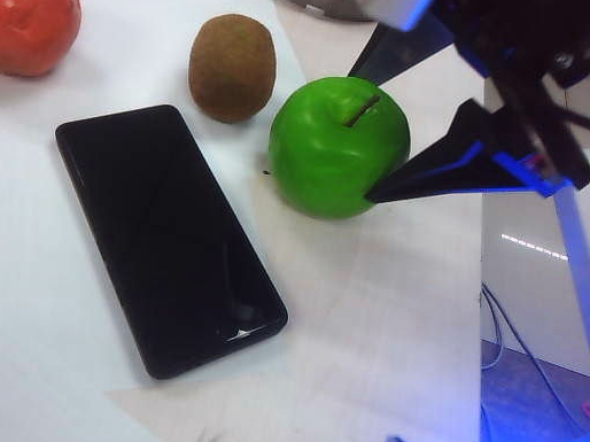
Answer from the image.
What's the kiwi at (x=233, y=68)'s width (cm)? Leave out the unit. 5.6
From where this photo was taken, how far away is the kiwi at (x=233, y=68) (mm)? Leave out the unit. 320
